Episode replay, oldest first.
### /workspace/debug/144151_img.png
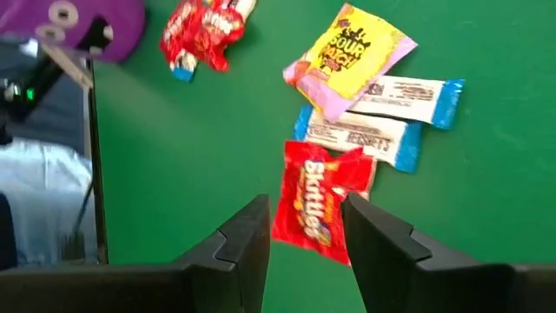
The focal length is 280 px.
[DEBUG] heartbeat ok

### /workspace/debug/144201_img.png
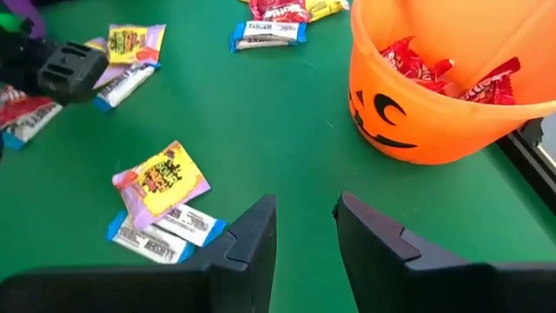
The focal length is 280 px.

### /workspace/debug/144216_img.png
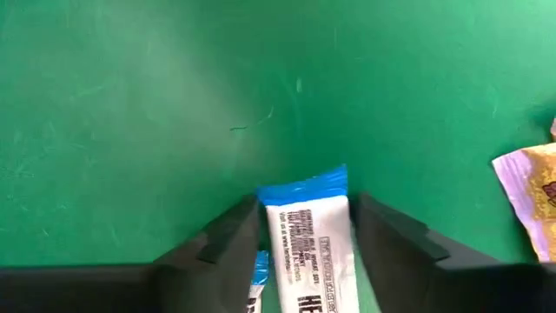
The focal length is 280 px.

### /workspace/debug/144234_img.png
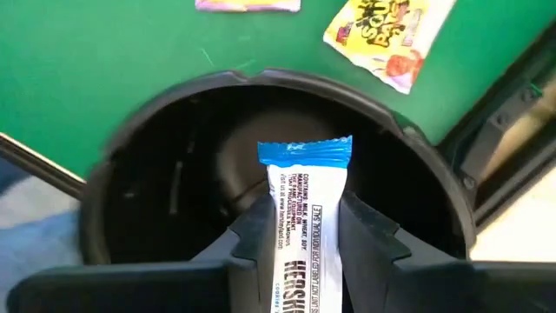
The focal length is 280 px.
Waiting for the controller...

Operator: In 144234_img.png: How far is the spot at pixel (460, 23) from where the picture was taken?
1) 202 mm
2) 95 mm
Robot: 1
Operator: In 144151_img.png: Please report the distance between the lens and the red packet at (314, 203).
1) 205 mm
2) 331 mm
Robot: 1
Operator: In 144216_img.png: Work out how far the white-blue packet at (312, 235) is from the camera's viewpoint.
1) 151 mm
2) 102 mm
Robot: 2
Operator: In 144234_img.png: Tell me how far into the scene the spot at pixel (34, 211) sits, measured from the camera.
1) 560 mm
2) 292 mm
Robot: 2
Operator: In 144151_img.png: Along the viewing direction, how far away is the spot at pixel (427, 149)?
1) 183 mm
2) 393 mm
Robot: 1
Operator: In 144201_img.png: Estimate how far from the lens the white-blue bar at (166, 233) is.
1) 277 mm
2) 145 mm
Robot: 1
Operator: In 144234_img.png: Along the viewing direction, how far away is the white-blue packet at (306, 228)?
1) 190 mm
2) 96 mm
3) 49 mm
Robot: 2
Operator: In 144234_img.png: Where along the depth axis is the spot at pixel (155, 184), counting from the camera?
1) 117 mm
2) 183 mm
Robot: 2
